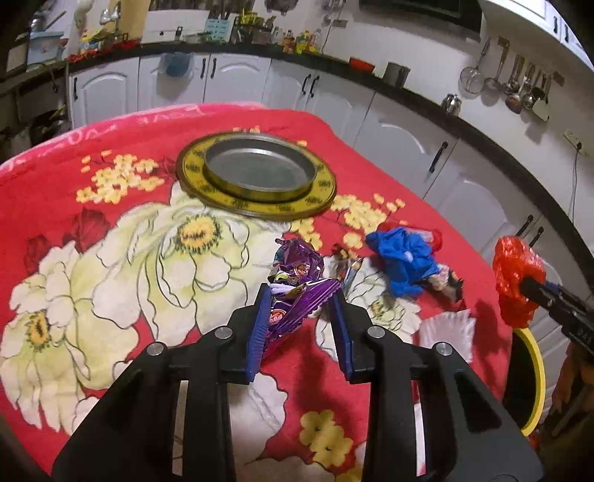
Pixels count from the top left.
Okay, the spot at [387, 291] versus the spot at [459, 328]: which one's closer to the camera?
The spot at [459, 328].
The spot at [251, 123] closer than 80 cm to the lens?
Yes.
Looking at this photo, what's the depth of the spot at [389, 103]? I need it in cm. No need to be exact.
Approx. 74 cm.
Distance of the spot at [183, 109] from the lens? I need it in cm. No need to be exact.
Approx. 42 cm.
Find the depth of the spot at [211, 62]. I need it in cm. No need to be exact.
Approx. 97 cm.
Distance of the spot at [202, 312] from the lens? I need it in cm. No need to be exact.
Approx. 13 cm.
